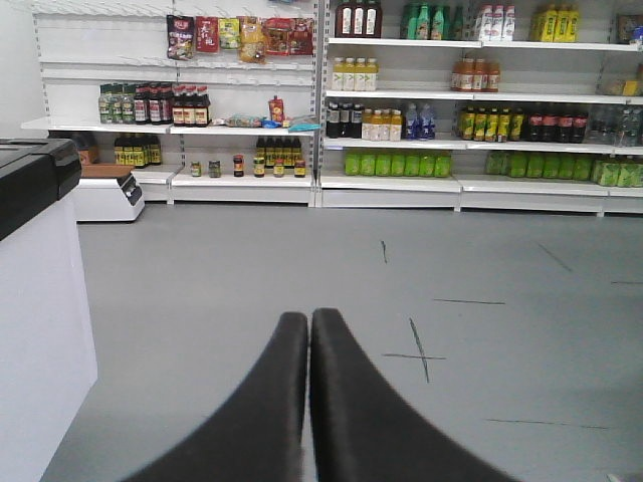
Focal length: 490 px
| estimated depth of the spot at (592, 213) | 3.2 metres. |
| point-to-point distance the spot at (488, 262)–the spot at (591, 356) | 0.8 metres. |
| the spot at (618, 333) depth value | 1.9 metres. |
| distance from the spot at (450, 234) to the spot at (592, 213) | 1.1 metres. |
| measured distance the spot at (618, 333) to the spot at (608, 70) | 2.1 metres. |
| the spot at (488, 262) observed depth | 2.4 metres. |
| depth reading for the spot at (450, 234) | 2.8 metres. |
